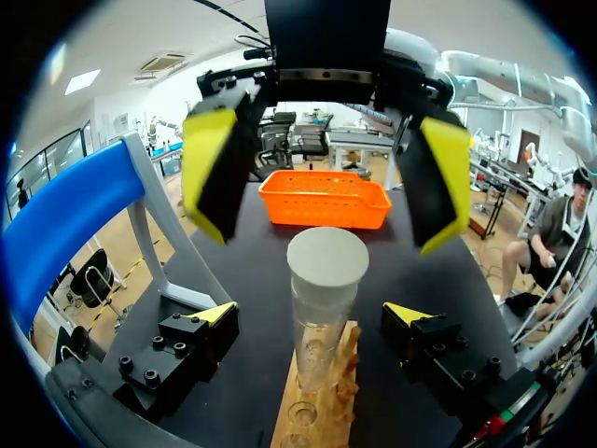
How far does the spot at pixel (456, 184) lie from the point of view of this shot? Answer: 6.2 centimetres
Farther one, the spot at pixel (351, 191) or the spot at pixel (215, 256)? Answer: the spot at pixel (351, 191)
What's the distance to the spot at pixel (300, 175) from the camera position? Answer: 52.6 centimetres
Assess if the spot at pixel (463, 315) is at a larger distance from the camera than the spot at pixel (352, 335). (yes/no) Answer: yes
Camera-to-spot at pixel (302, 167) range? Answer: 311.4 centimetres
Straight-line distance, the spot at pixel (463, 315) to the spot at pixel (351, 191)? Answer: 41.4 centimetres
Estimate the true distance between the spot at pixel (456, 184) and the spot at pixel (215, 256). Answer: 41.3 centimetres
Kindly provide the distance between the spot at pixel (300, 175) and the spot at pixel (302, 167). Answer: 274.9 centimetres
